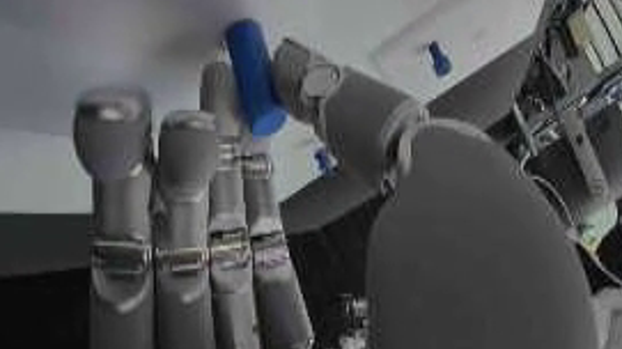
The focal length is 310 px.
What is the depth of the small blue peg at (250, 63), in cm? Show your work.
Physical size ≈ 4.3 cm
Edge pixels: (239, 20), (269, 133)
Size in pixels = √((269 − 239)² + (133 − 20)²) = 117 px
Distance = focal length × physical size ÷ size in pixels = 310 × 4.3 ÷ 117 = 11.4 cm
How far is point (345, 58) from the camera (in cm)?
19.8
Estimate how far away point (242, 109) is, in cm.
11.9
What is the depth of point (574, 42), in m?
0.95
